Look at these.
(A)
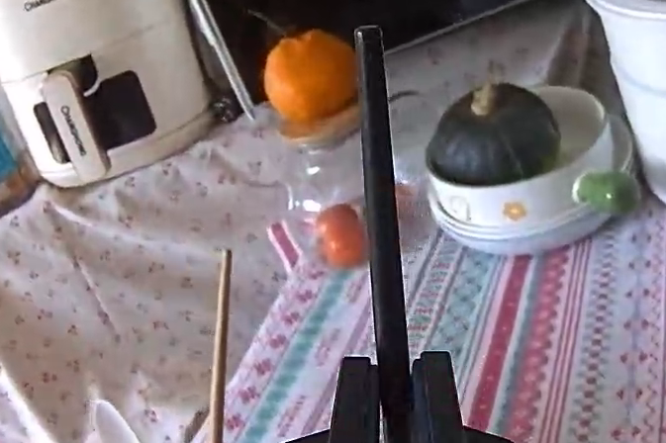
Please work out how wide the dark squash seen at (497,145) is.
The dark squash seen at (497,145) is approximately 0.10 meters in width.

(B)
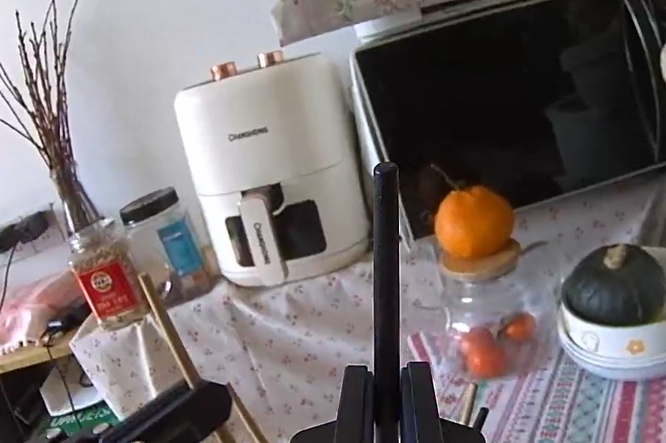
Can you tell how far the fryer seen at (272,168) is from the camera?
From where the picture was taken, the fryer seen at (272,168) is about 0.70 meters away.

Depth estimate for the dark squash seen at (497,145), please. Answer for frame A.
The dark squash seen at (497,145) lies at roughly 0.55 meters from the camera.

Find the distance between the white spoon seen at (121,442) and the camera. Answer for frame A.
The camera is separated from the white spoon seen at (121,442) by 0.34 meters.

